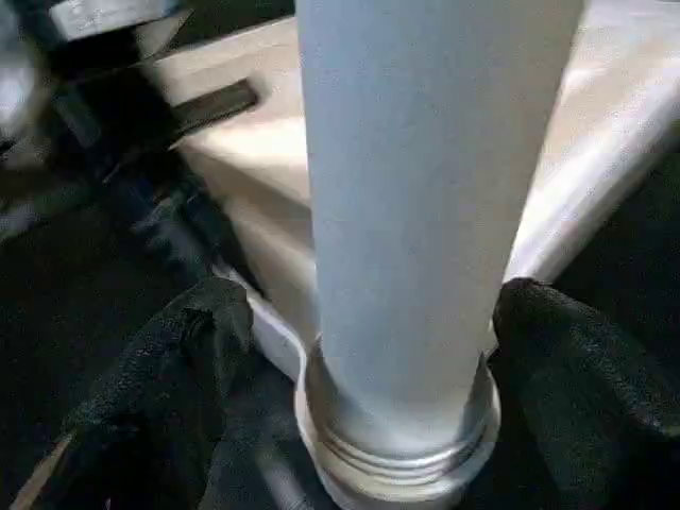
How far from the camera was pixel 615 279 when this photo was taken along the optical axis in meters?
0.194

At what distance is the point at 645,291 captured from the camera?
7.38 inches

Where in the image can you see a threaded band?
[402,477]

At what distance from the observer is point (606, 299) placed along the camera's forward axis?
18.5 centimetres

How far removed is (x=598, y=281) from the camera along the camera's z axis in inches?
7.60

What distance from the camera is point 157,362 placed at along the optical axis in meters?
0.067

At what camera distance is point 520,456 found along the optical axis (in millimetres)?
140
